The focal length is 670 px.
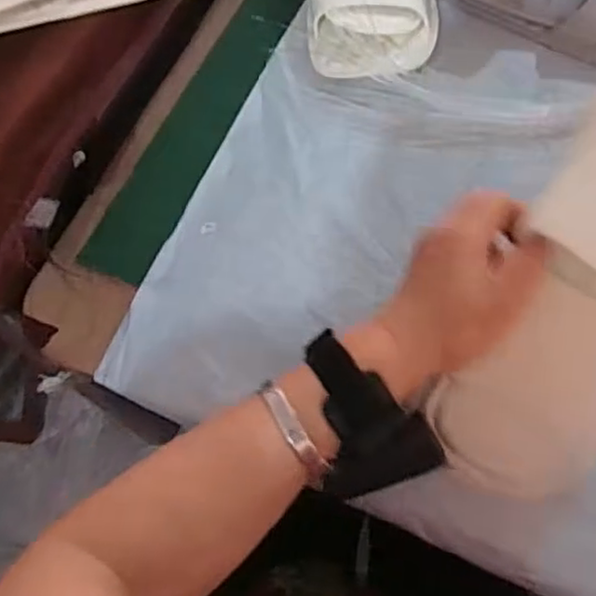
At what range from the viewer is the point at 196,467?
1.167 feet

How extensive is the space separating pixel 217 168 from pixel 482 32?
0.258 meters

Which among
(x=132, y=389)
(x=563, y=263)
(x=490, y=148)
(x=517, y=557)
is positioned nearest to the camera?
(x=563, y=263)

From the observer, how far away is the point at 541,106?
0.532m

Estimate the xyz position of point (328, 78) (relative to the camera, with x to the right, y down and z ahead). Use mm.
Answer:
(25, -180, 533)

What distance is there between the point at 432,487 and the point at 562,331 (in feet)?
0.471

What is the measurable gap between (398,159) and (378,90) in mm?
62

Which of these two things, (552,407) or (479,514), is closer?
(552,407)

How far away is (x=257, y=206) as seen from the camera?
50.8cm

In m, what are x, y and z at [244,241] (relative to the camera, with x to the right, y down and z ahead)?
(-0.039, -0.043, 0.497)

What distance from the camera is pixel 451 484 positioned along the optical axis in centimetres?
44.7

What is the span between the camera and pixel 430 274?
0.375m

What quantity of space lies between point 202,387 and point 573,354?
0.785ft

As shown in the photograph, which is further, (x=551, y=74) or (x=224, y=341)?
(x=551, y=74)

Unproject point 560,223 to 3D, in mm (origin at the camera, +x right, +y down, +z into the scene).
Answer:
(144, -41, 359)

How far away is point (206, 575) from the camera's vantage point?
346 mm

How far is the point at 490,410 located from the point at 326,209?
0.198 m

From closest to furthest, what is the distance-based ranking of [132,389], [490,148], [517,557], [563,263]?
[563,263] → [517,557] → [132,389] → [490,148]

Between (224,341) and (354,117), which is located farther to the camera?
(354,117)

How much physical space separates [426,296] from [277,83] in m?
0.256

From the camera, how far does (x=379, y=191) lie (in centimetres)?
50.4

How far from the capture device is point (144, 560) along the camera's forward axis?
32.6cm

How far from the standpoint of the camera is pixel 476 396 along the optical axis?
0.388m
